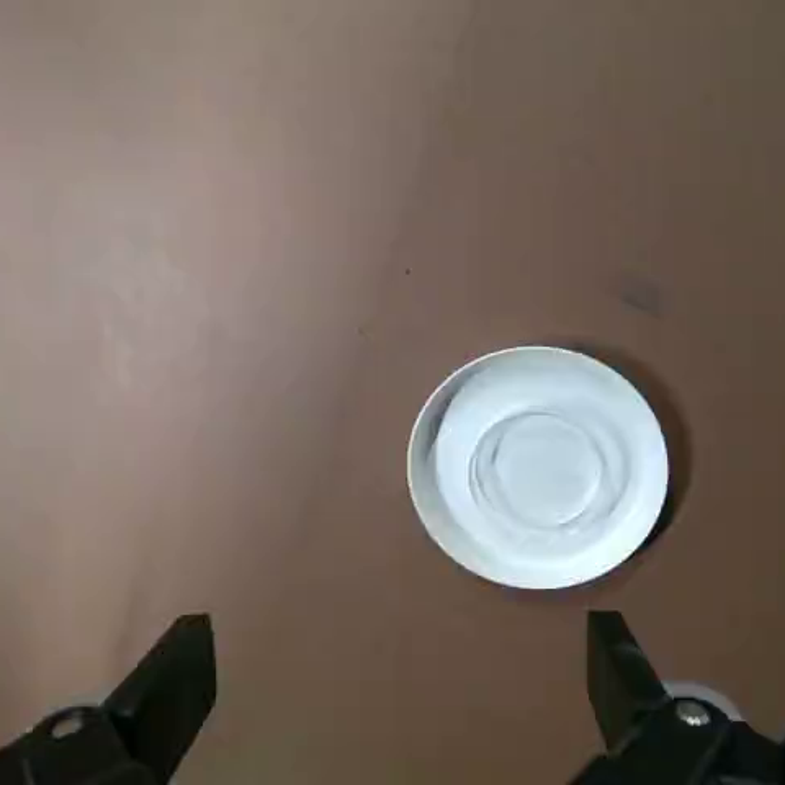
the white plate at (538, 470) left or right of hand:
right
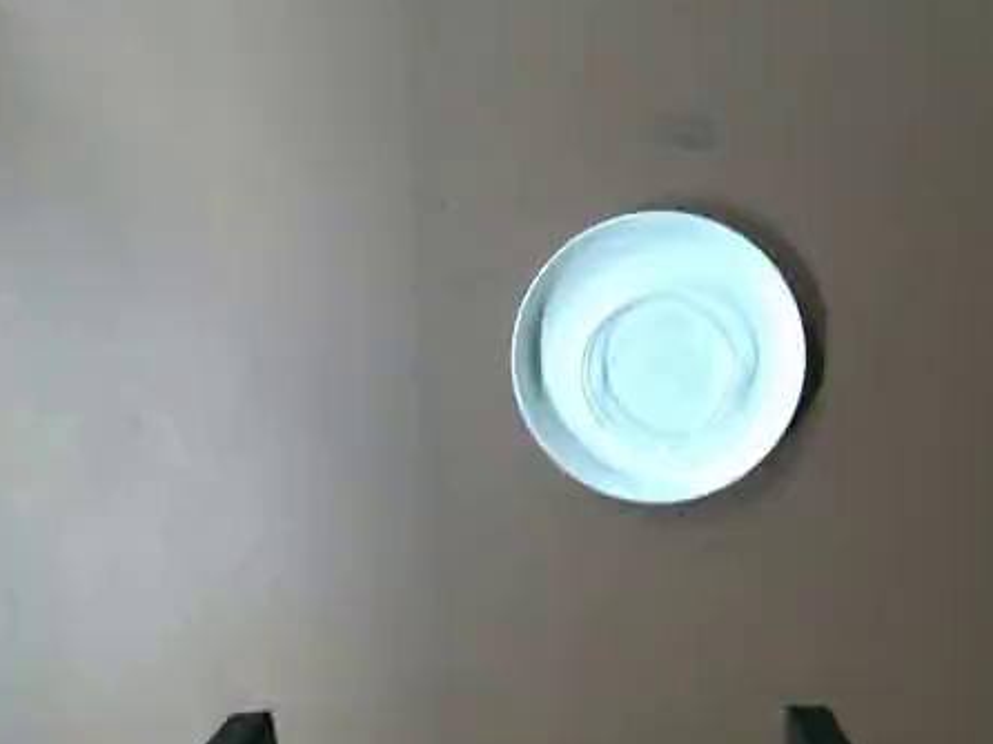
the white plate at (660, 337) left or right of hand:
right
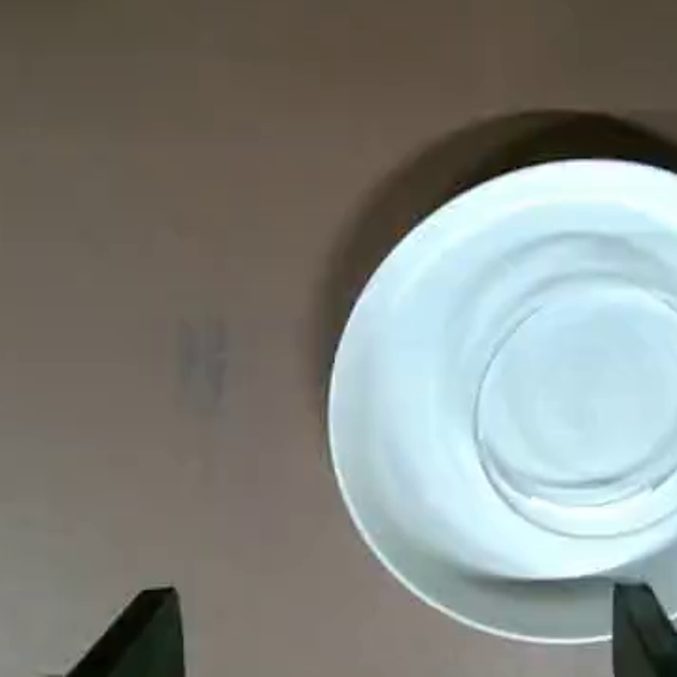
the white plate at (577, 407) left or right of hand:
right
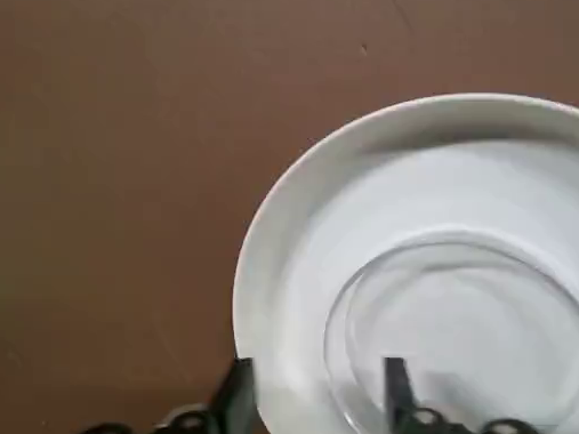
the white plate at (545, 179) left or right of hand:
right
